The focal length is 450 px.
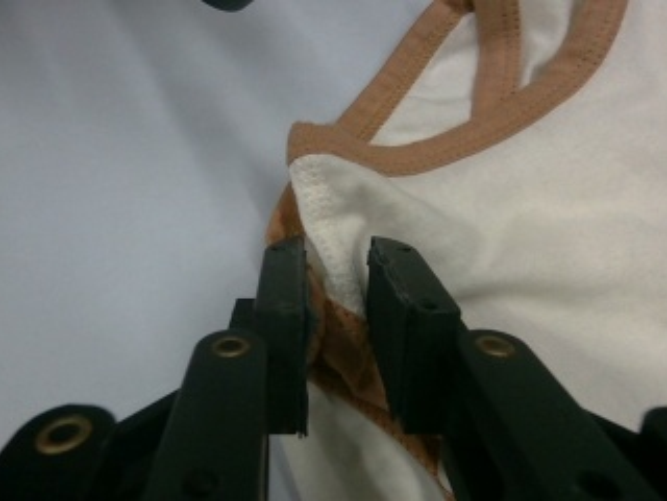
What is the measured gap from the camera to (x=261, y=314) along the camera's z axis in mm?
72

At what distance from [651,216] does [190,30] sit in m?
0.143

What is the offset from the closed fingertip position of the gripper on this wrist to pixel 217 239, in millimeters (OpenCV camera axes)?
(-31, -9, 5)

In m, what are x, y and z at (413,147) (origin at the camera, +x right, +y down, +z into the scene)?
(0.022, -0.029, 0.131)

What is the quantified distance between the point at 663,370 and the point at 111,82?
161mm

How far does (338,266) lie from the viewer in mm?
96

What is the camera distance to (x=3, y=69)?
5.27 inches

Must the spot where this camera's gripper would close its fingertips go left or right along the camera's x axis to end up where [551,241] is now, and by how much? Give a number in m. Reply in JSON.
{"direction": "right", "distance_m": 0.048}

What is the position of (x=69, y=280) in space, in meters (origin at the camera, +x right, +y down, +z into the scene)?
(-0.067, 0.008, 0.110)

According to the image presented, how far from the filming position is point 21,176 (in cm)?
12.0

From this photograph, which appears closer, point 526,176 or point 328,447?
point 328,447

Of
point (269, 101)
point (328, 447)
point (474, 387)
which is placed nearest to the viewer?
point (474, 387)

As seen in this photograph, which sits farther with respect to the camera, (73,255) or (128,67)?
(128,67)

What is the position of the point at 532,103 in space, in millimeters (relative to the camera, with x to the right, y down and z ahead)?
(58, -43, 136)

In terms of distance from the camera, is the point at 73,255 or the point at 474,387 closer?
the point at 474,387

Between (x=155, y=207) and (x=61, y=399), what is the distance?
52 mm

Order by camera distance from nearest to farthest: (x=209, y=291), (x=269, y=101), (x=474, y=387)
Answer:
1. (x=474, y=387)
2. (x=209, y=291)
3. (x=269, y=101)

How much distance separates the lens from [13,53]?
0.136m

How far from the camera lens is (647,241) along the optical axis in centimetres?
11.0

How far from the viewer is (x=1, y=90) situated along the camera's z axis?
0.429 ft

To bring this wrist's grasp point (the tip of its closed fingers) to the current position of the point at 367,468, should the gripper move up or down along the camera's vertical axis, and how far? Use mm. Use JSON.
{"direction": "down", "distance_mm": 35}

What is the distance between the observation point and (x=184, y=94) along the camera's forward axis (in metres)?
0.135

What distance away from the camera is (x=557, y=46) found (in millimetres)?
141

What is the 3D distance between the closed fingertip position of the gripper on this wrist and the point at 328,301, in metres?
0.019

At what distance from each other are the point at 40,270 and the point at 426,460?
102mm

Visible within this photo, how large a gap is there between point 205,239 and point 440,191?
6.1 centimetres

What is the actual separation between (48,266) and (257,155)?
0.206 ft
